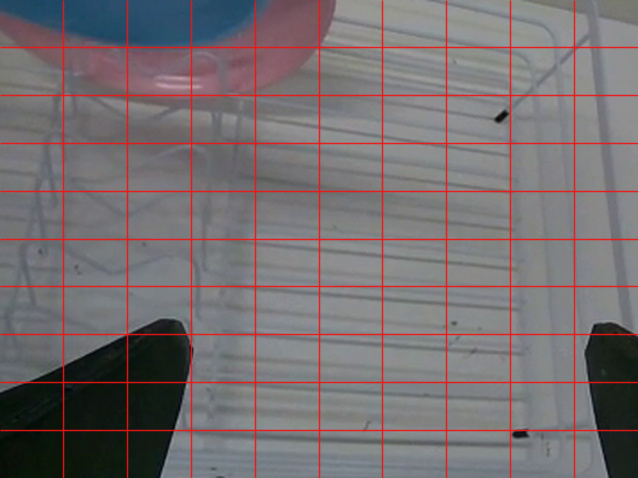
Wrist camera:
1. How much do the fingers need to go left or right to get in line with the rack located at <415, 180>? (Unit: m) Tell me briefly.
Maybe 0.006 m right.
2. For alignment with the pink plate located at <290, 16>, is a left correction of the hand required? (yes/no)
yes
